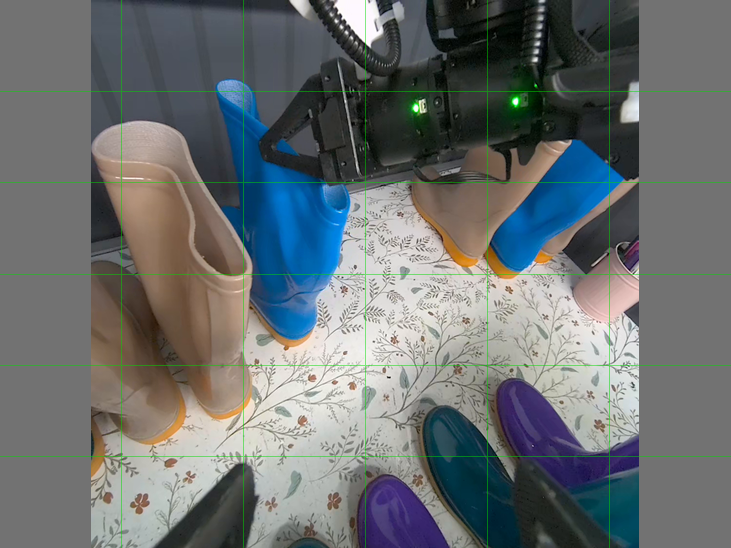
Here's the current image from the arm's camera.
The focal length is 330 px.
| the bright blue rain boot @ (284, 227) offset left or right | Left 89 millimetres |
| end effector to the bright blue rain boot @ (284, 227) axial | 230 millimetres |
